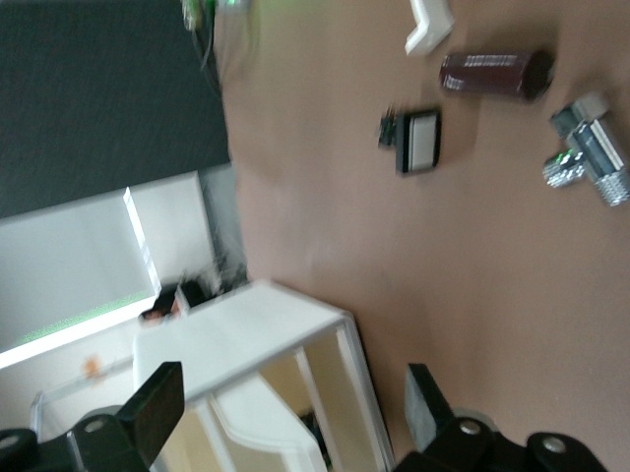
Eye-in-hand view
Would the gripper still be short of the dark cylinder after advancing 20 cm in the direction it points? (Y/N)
N.
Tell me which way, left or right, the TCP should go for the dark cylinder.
Right.
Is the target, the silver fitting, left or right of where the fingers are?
Right.
